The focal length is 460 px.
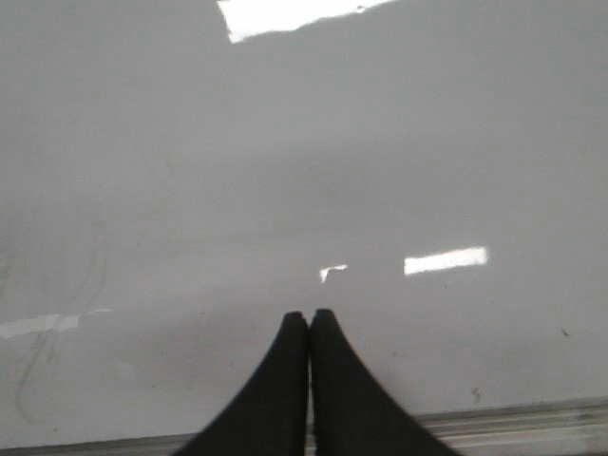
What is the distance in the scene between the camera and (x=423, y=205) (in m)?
0.185

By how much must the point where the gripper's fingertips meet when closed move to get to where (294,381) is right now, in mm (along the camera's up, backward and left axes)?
(3, 36, 3)

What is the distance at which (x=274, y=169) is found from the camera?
19.3cm

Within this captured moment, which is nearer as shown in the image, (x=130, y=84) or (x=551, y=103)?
(x=551, y=103)

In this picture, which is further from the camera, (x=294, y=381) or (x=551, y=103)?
(x=551, y=103)

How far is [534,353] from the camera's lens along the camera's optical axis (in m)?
0.178

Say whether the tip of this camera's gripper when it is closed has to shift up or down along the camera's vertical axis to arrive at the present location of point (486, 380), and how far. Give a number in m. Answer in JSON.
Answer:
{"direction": "down", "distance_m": 0.030}

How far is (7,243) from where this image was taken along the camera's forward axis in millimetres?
207

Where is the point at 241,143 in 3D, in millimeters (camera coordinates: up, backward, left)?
(31, -195, 28)

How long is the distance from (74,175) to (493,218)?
0.576ft

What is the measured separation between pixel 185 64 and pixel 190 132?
29mm

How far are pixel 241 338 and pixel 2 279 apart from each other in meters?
0.111

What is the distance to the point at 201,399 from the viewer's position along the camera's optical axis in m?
0.194

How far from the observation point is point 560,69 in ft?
0.587

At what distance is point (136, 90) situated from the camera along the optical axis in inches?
7.90

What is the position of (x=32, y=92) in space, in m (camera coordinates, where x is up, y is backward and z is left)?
(0.055, -0.206, 0.121)

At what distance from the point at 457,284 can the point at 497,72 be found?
3.30 inches

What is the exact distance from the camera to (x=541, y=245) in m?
0.178

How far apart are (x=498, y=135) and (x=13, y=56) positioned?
8.25 inches

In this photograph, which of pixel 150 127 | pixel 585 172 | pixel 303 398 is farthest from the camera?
pixel 150 127

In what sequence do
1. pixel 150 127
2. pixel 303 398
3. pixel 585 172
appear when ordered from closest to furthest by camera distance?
pixel 303 398 → pixel 585 172 → pixel 150 127

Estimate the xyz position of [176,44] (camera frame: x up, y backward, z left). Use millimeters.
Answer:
(74, -199, 56)

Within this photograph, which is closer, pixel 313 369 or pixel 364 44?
pixel 313 369

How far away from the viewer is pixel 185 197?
0.647ft

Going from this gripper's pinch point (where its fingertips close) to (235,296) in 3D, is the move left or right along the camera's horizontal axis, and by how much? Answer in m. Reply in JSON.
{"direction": "left", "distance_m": 0.031}

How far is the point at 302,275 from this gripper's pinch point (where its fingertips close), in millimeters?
73

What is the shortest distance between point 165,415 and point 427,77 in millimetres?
175
